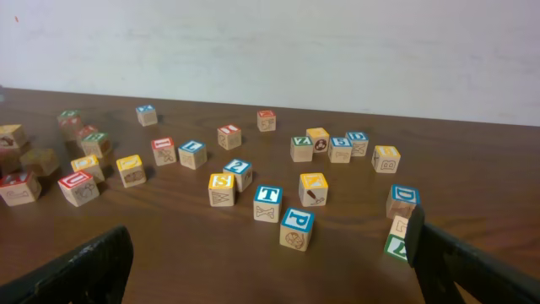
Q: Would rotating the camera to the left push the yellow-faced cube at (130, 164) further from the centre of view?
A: no
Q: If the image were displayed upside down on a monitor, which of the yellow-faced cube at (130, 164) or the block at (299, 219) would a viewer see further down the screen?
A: the yellow-faced cube
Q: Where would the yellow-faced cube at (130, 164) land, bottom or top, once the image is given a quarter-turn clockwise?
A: top
